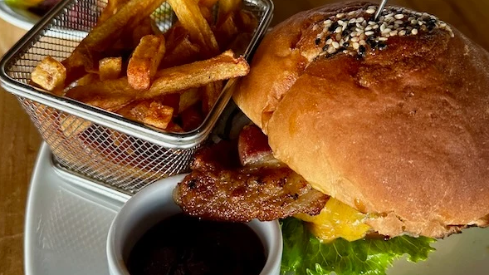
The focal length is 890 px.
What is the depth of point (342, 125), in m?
0.355
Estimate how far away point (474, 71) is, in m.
0.368
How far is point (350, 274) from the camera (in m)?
0.377
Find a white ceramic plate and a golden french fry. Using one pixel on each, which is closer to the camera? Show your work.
White ceramic plate: pixel (26, 17), depth ≈ 49.5 cm
Golden french fry: pixel (198, 74), depth ≈ 37.8 cm
Comparison: 37.8 < 49.5
Closer: golden french fry
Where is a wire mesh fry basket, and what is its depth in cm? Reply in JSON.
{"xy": [104, 129], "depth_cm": 39.4}
